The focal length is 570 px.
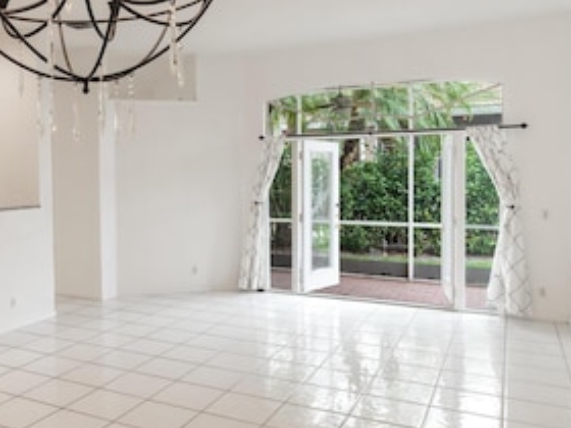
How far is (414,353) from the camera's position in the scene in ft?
17.9

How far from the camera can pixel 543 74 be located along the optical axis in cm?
662

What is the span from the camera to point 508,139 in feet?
22.2

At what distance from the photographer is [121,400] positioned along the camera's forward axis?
386 cm

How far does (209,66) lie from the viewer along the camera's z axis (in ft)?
23.9

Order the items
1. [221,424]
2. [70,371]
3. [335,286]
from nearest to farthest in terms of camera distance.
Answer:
[221,424] → [70,371] → [335,286]

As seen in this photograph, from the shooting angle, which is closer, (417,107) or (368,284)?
(417,107)

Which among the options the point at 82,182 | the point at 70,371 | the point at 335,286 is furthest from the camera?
the point at 335,286

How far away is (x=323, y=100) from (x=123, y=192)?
108 inches

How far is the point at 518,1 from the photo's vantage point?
5862mm

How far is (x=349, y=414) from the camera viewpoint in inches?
157

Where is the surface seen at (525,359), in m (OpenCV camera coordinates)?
(1.86, 1.19, 5.45)

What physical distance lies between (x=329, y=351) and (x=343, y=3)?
10.3ft

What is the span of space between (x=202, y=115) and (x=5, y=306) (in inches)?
136

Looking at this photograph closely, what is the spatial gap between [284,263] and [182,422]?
4695 millimetres

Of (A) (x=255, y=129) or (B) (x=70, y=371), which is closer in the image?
(B) (x=70, y=371)

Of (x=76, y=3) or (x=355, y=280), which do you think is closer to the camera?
(x=76, y=3)

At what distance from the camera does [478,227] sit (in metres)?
7.16

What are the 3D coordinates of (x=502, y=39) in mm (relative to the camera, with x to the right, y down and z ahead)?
(2143, -1835, 6692)

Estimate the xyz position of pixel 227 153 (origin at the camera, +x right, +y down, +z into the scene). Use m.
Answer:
(-0.81, -0.79, 7.55)

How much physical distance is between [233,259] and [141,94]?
2.53 m

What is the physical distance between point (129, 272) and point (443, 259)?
3.69m

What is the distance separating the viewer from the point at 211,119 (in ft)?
24.2
